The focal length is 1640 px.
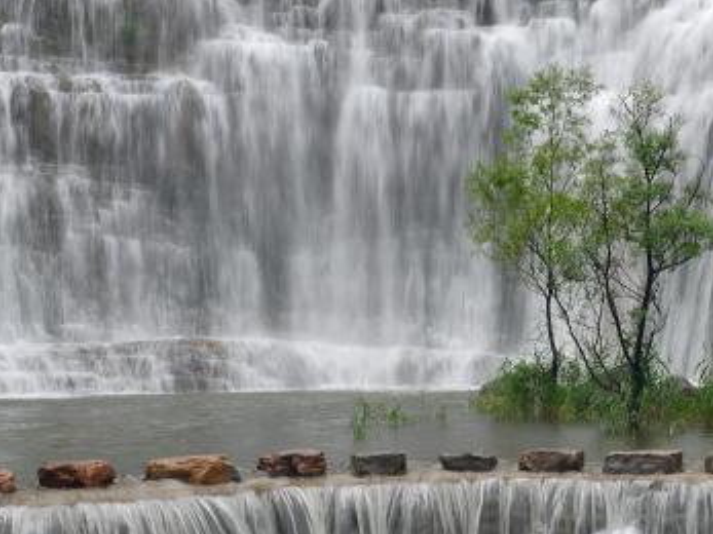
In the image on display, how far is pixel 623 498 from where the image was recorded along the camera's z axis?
16.3 meters

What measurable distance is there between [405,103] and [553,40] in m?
4.39

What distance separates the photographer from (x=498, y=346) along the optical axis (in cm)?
3980

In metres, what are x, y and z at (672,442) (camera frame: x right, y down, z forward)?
(4.14, 2.30, 21.33)

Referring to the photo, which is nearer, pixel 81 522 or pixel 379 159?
pixel 81 522

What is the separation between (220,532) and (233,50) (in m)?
29.8

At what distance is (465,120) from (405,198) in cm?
258

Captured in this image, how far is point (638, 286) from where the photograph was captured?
3412 cm

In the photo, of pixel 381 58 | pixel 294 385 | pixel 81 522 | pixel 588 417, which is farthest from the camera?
pixel 381 58

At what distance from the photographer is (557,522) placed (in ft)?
53.3

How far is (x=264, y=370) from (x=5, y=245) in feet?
25.0

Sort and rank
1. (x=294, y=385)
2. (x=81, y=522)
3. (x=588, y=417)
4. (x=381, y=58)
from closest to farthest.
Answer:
(x=81, y=522) < (x=588, y=417) < (x=294, y=385) < (x=381, y=58)

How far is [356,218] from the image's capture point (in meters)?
42.9

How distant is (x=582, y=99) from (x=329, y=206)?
56.7 ft

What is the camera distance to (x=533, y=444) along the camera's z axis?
2108 centimetres

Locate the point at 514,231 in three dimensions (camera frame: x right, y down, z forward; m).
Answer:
(2.48, -0.56, 25.56)

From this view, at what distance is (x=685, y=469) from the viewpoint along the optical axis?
1735cm

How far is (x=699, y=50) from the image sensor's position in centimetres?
3887

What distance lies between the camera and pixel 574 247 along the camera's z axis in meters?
26.0

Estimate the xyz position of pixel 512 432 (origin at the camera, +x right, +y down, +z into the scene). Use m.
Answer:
(2.19, 2.32, 22.97)

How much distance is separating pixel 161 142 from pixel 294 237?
4236mm

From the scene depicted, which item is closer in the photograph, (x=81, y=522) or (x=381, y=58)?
(x=81, y=522)

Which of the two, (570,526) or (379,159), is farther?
(379,159)
